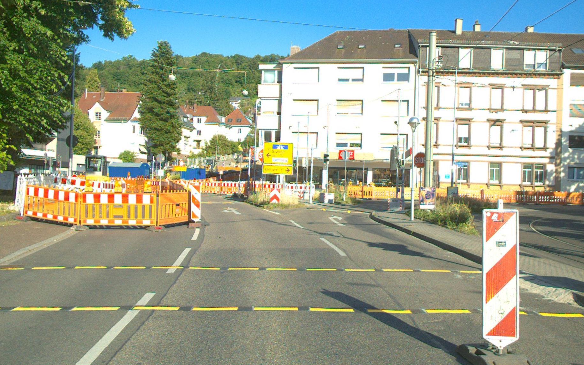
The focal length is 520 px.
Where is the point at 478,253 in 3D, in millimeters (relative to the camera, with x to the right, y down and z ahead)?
(3845, 1392, 10655)

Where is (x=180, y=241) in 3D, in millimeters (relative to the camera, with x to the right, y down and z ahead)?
(-2676, 1351, 12416)

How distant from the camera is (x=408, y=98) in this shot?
1879 inches

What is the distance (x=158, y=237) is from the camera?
13.3 metres

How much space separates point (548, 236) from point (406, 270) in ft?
32.9

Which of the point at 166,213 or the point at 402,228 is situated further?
the point at 402,228

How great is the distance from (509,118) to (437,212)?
3146cm

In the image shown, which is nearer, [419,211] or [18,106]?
[18,106]

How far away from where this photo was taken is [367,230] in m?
16.0

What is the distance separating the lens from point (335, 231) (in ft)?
50.6

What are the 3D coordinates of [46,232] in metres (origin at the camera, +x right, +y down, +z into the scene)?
(-6.53, 1.25, 13.80)

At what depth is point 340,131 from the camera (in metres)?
48.8

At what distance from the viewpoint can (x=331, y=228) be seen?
16400mm

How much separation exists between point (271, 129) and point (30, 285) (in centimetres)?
4393

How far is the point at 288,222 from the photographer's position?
1873 cm

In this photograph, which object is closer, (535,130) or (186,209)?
(186,209)

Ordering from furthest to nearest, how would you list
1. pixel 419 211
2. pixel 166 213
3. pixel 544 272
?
1. pixel 419 211
2. pixel 166 213
3. pixel 544 272

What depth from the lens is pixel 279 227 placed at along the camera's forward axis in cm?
1664

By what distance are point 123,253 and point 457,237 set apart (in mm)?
8502

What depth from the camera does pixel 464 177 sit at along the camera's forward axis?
47805mm

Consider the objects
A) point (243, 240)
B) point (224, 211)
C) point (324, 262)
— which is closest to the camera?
point (324, 262)

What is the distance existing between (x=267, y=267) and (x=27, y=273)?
382 cm

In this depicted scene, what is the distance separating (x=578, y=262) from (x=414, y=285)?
5550 mm
